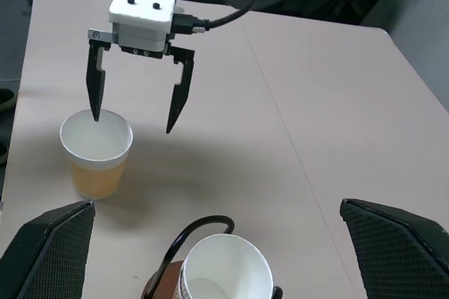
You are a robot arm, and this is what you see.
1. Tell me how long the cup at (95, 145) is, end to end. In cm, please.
9.7 cm
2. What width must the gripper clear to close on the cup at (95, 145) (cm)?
6.6 cm
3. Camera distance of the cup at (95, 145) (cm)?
38.7 cm
